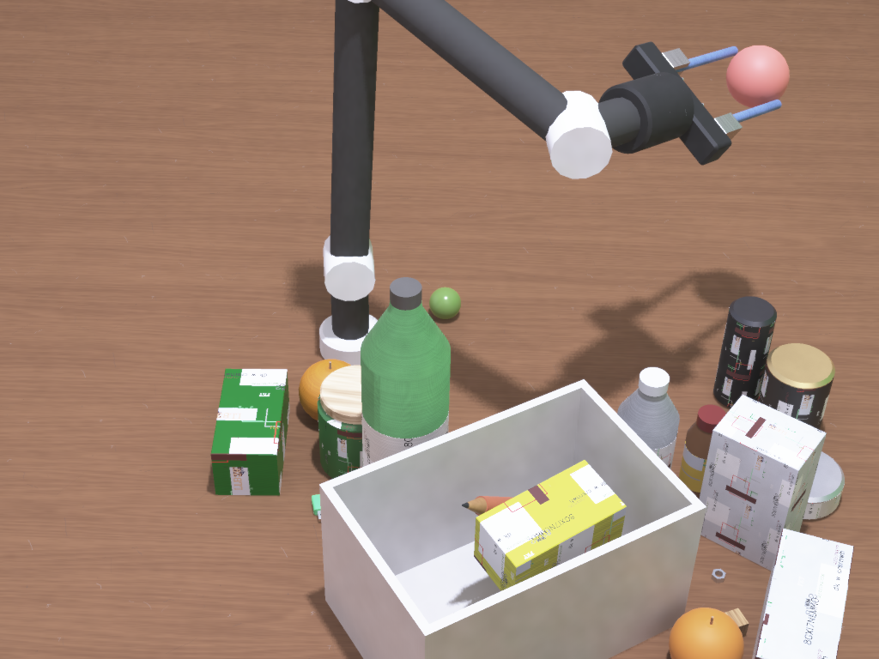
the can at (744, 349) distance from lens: 1.61 m
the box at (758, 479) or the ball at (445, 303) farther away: the ball
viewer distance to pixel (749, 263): 1.88 m
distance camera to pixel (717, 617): 1.36 m
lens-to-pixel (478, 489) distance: 1.46 m
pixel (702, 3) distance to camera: 2.43 m
